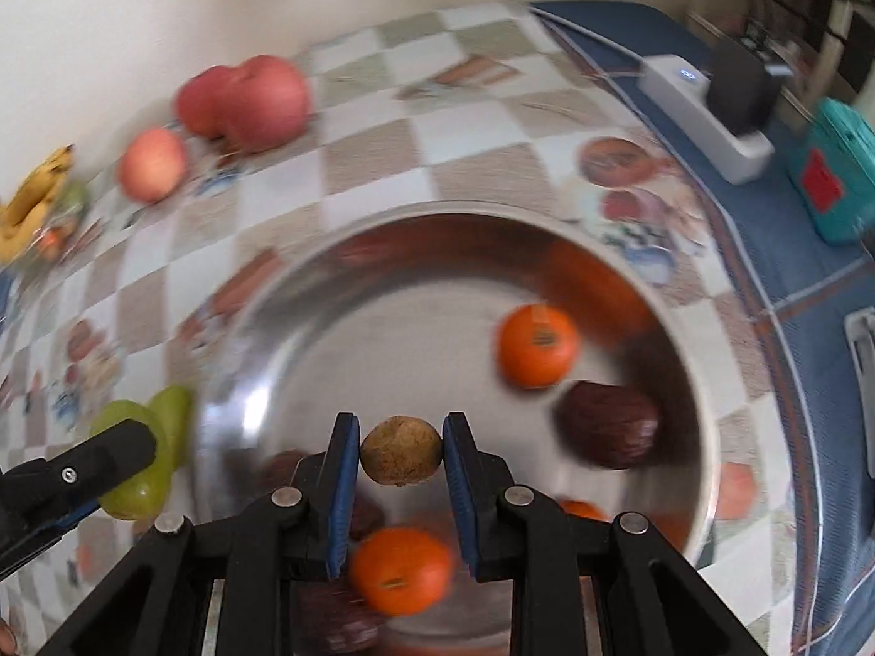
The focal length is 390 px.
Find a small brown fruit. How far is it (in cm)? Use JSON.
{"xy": [403, 450], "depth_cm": 10.9}
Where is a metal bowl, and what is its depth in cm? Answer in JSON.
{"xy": [382, 322], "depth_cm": 19.6}
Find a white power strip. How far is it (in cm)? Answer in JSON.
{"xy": [668, 79], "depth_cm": 18.5}
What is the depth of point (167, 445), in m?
0.166
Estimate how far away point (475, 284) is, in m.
0.186
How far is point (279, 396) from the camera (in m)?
0.193
